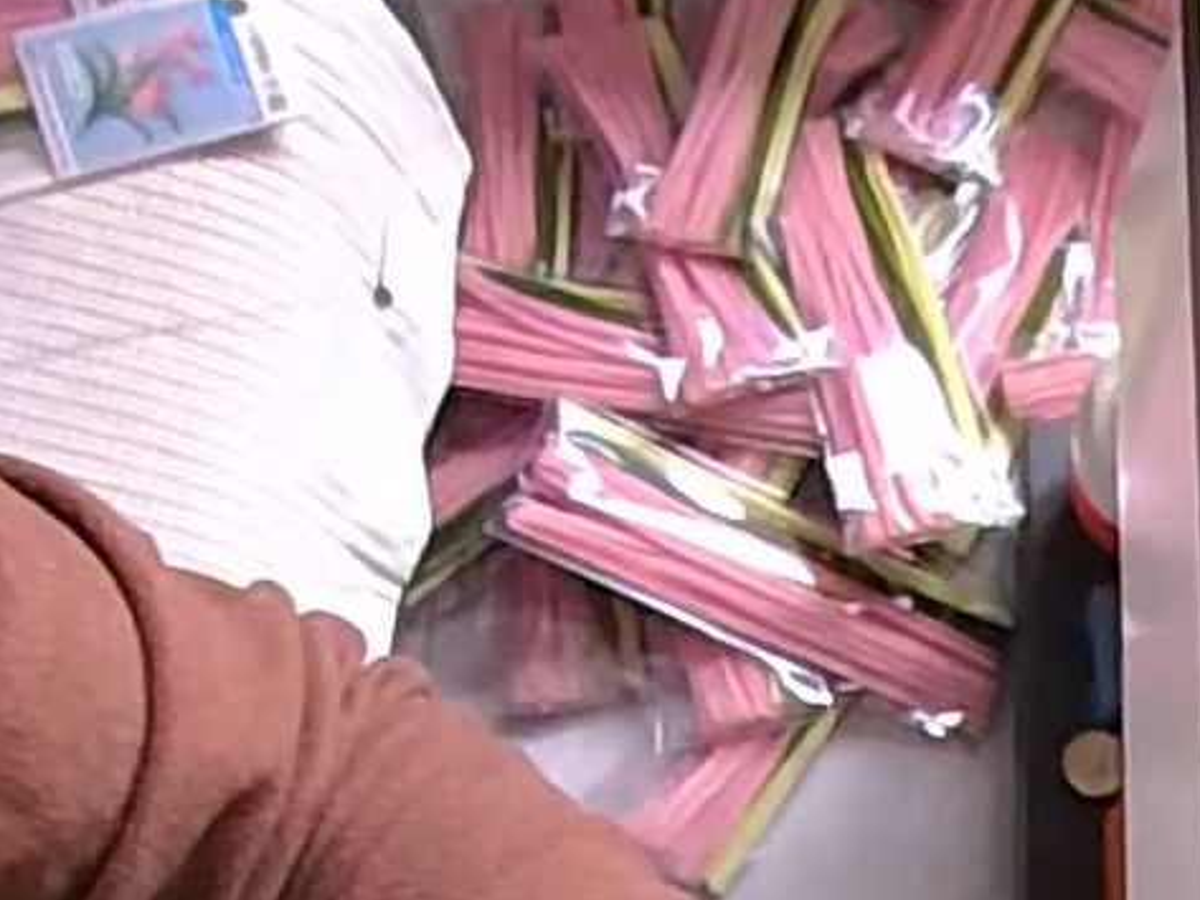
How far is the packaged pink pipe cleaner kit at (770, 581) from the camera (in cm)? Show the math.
Opposite edges: (528, 456), (991, 704)
True size ≈ 30.3 cm
Apparent size = √((991 - 528)² + (704 - 456)²) = 525 px
Focal length ≈ 1780 px
Depth = focal length · true size / apparent size = 1780 · 30.3 / 525 = 102.7 cm
